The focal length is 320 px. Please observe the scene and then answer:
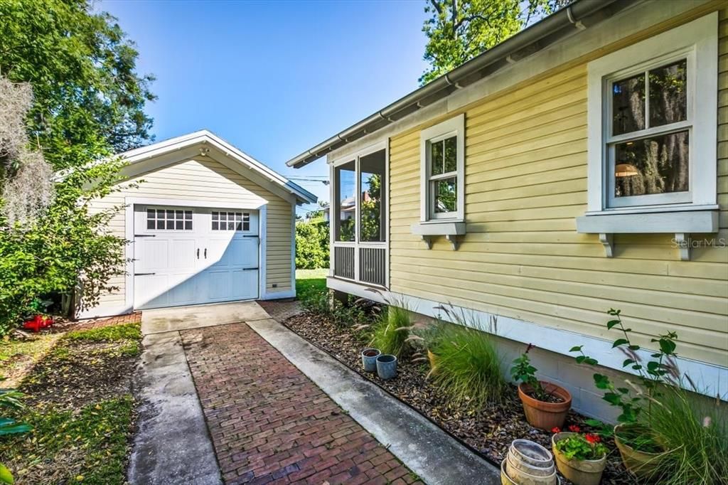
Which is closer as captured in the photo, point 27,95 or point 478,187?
point 478,187

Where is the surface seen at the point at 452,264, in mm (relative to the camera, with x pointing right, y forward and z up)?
(1245, 4527, -315)

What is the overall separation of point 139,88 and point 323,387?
18.0 metres

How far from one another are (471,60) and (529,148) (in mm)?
1226

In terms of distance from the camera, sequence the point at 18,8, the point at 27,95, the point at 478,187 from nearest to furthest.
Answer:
the point at 478,187 < the point at 27,95 < the point at 18,8

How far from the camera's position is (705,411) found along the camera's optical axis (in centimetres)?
244

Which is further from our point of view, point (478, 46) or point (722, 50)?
point (478, 46)

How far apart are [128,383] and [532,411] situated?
461cm

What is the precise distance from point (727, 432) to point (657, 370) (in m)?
0.48

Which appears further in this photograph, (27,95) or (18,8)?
(18,8)

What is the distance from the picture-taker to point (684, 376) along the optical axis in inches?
97.7

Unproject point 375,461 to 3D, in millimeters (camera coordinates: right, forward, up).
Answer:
(87, 2545, -1734)

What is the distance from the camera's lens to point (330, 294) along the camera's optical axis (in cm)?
765

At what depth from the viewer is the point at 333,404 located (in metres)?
3.48

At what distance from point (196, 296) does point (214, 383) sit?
492 cm

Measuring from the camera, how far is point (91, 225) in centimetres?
602

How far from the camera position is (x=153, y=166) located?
765cm

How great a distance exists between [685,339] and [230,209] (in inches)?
345

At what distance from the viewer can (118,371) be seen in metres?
4.37

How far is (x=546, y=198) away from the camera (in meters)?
3.39

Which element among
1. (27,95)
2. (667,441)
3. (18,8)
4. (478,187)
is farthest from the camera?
(18,8)

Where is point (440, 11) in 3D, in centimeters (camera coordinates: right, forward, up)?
(336, 1416, 1018)

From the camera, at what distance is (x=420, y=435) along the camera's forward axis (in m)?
2.89
